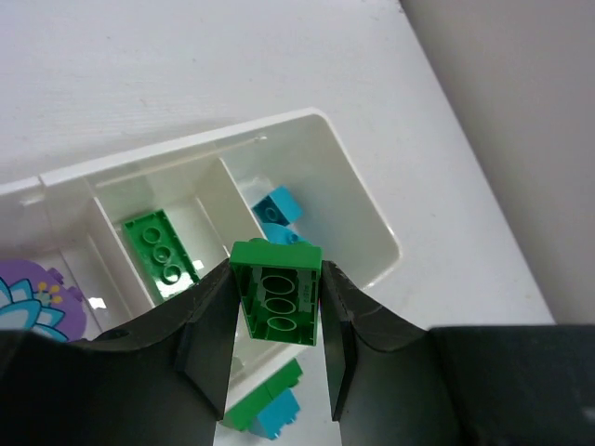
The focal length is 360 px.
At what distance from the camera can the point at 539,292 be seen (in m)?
0.57

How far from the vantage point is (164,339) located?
0.07 meters

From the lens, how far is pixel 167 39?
1.139 ft

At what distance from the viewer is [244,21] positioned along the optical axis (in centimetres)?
41.2

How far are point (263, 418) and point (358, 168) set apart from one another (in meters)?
0.29

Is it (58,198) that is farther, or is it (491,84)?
(491,84)

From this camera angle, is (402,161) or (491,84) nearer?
(402,161)

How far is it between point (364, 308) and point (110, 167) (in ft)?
0.52

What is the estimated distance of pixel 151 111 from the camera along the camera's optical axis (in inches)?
12.31

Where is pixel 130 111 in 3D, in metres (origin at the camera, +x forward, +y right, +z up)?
(0.302, -0.141, 0.098)

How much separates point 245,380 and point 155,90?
0.26m

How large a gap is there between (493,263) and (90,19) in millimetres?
557

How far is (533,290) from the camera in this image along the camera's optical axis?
56.0cm

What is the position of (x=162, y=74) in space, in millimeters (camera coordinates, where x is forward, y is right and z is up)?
(331, -126, 141)

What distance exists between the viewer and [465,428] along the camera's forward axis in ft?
0.11

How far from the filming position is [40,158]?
255 mm

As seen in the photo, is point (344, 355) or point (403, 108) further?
point (403, 108)

